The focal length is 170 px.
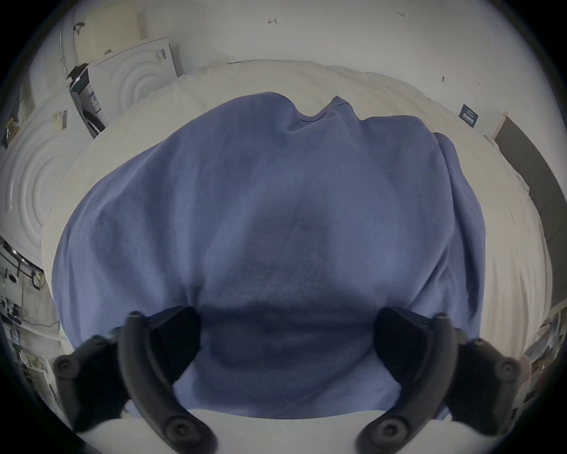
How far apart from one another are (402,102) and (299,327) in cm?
45.8

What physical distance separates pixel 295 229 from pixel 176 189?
3.43 inches

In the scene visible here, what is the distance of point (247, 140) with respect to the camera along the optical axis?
0.394 ft

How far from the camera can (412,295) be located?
0.086m

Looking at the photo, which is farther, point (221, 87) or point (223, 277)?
point (221, 87)

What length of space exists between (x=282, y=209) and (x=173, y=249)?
79mm

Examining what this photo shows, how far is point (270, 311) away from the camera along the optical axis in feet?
0.295

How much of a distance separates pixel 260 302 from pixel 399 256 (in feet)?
0.310

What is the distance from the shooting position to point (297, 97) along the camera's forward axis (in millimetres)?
203

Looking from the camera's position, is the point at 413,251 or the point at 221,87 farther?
the point at 221,87

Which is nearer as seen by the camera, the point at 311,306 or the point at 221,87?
the point at 311,306

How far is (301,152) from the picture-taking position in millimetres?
123

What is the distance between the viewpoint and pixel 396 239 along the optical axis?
101 millimetres

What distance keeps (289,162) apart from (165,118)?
0.257 m

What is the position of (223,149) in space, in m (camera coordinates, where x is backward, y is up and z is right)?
(-0.109, 0.057, -0.044)

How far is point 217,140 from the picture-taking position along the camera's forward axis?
108 mm

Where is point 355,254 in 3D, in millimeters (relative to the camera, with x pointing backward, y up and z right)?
(-96, -16, 43)

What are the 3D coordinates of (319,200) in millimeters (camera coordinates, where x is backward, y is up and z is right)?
(-108, 18, 24)

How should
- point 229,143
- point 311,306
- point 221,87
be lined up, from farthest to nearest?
1. point 221,87
2. point 229,143
3. point 311,306

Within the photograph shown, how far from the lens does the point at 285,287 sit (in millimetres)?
91

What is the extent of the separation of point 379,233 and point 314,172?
6.1 centimetres

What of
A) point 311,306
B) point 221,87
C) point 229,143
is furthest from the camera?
point 221,87

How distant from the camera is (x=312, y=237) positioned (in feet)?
0.332
